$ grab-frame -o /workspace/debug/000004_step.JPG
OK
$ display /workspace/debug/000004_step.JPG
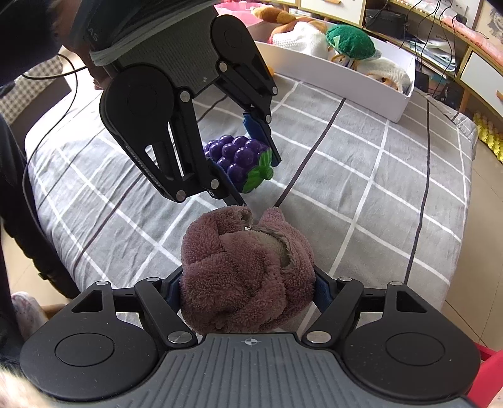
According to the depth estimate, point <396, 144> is 23 centimetres from the camera.
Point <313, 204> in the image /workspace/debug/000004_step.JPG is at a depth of 19 centimetres.
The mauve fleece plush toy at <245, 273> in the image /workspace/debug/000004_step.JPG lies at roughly 10 centimetres from the camera.
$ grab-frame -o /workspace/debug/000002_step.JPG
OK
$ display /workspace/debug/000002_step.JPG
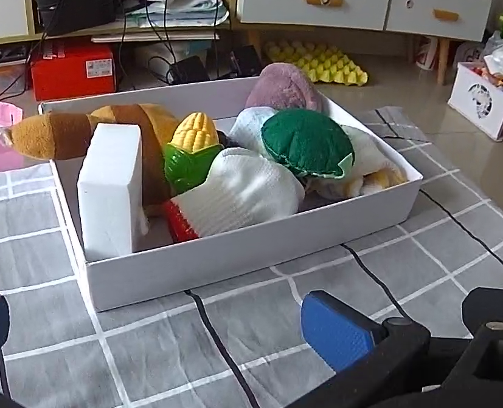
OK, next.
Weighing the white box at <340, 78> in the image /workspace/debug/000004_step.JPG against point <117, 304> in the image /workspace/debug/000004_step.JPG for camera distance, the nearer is point <117, 304> in the image /workspace/debug/000004_step.JPG.
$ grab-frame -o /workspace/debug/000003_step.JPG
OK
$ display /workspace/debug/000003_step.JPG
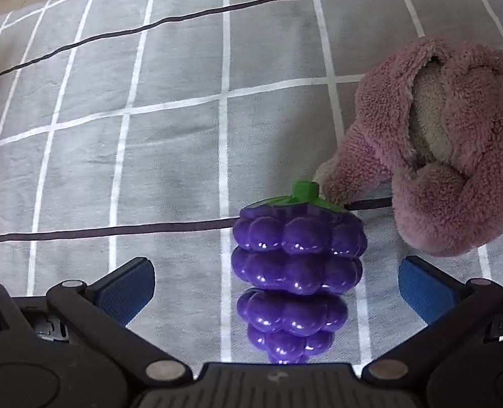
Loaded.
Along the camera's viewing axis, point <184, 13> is 25 centimetres out.
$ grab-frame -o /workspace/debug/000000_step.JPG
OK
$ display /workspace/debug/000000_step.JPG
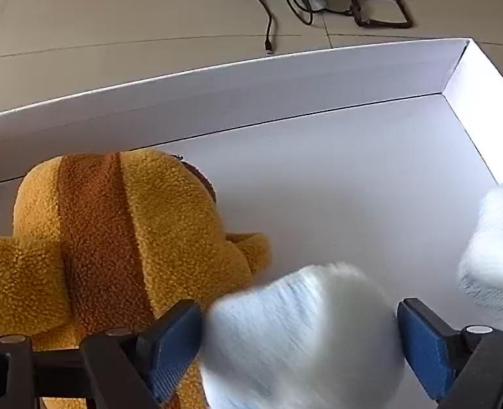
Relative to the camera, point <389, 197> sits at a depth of 22 centimetres.
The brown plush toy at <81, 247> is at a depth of 14 centimetres.
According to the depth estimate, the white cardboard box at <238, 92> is 22 centimetres from the camera.
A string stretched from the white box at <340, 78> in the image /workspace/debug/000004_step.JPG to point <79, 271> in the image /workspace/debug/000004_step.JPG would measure 37 centimetres.
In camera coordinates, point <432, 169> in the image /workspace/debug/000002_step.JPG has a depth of 45 centimetres.
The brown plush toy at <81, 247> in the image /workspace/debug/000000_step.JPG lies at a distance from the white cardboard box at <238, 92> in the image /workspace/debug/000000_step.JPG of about 11 centimetres.
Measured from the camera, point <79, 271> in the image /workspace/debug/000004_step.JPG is 17 centimetres away.
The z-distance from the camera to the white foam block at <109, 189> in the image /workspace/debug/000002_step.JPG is 22 centimetres.
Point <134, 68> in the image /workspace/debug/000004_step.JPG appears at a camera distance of 8 centimetres.
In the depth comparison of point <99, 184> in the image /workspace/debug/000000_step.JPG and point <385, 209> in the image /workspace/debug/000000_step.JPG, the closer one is point <99, 184> in the image /workspace/debug/000000_step.JPG.
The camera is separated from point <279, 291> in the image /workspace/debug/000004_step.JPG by 10 centimetres.
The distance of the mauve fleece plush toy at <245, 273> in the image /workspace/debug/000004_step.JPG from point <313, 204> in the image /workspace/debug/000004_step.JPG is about 11 centimetres.
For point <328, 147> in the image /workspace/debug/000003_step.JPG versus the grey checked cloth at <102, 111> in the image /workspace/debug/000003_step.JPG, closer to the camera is point <328, 147> in the image /workspace/debug/000003_step.JPG.
